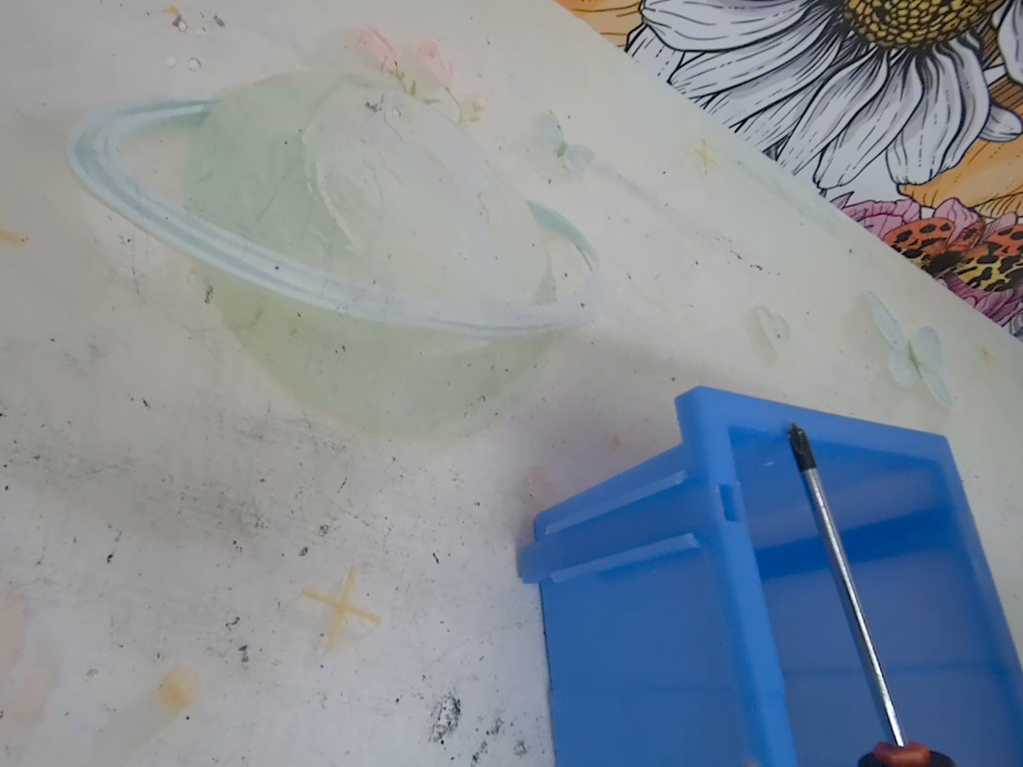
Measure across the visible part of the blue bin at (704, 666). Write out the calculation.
Real span ≈ 18.0 cm
Edges: (558, 758), (1003, 615)
Span in pixels = √((1003 - 558)² + (758 - 615)²) = 467 px
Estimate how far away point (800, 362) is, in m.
0.43
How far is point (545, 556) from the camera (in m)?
0.26
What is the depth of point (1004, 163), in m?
0.50
